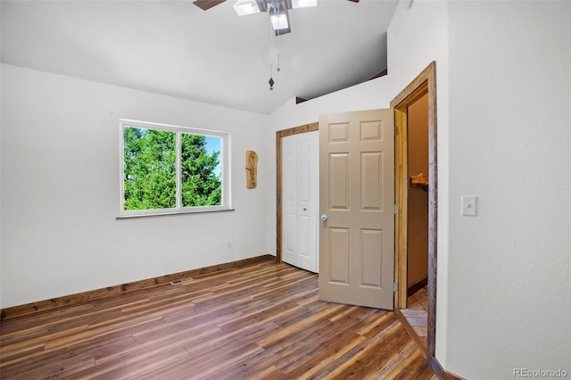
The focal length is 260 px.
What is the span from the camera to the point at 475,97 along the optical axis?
1.55m

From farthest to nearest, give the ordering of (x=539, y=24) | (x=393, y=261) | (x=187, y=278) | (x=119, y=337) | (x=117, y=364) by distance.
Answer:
(x=187, y=278) > (x=393, y=261) > (x=119, y=337) > (x=117, y=364) > (x=539, y=24)

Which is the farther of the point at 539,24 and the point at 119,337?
the point at 119,337

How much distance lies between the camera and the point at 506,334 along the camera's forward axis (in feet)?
4.93

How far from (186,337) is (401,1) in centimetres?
357

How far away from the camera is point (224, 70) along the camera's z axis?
10.3 feet

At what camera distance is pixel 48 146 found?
264 centimetres

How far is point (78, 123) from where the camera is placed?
2797 millimetres

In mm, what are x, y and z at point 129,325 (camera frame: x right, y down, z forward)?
(-1448, 1257, 2383)

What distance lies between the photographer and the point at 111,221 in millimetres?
3021

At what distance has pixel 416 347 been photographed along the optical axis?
2.01m

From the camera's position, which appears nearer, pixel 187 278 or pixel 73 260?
pixel 73 260

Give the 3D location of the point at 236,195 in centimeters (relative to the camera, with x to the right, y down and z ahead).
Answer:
(-78, 9, 411)

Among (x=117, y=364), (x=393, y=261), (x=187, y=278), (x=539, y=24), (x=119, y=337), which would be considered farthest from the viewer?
(x=187, y=278)

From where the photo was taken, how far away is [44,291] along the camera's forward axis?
8.71 ft

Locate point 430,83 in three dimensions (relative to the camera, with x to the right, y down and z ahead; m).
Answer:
(1.01, -0.75, 1.79)

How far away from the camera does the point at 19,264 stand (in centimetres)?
253

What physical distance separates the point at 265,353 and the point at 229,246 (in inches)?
88.0

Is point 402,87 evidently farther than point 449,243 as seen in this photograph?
Yes

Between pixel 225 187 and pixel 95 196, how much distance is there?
1687 mm

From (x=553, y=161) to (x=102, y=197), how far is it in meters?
3.91

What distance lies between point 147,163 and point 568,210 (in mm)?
3913

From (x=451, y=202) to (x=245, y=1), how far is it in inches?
78.6
